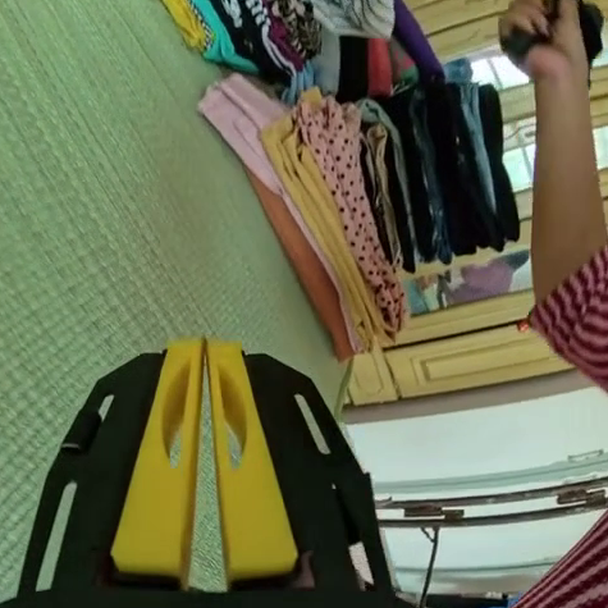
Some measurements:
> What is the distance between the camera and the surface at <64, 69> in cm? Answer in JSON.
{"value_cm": 23.0}
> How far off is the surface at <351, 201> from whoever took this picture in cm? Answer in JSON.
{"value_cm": 47.1}
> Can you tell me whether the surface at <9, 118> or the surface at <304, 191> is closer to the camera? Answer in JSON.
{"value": "surface at <9, 118>"}
